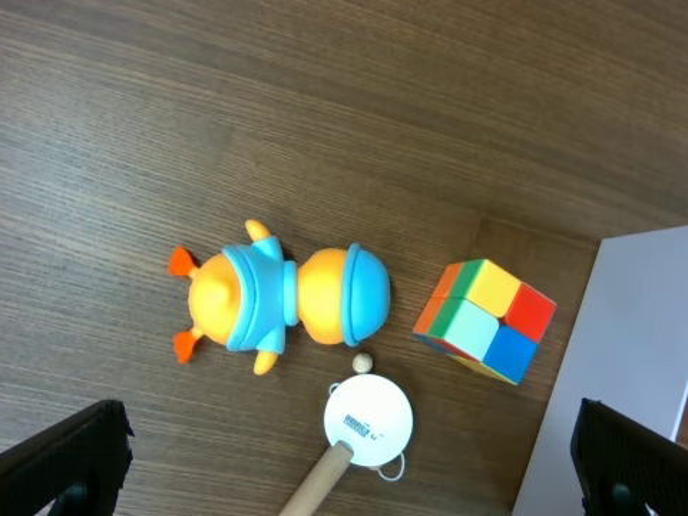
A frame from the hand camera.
On the horizontal interval spanning the centers of the colour cube at (485, 317) and the wooden handle, which end, left or right, is the colour cube at (485, 317) at?
Answer:
right
If you cropped inward from the right edge of this photo, which would be cut off first, the blue-and-orange toy or the colour cube at (485, 317)?
Answer:
the colour cube
If the items were listed from top to bottom as they appear in the image, would the wooden handle come after the colour cube at (485, 317)?
Answer:
yes
If someone wants to set a spoon beside the blue-and-orange toy on the same side as the gripper, which side, left or right, in the camera's view should they use?
Answer:
right
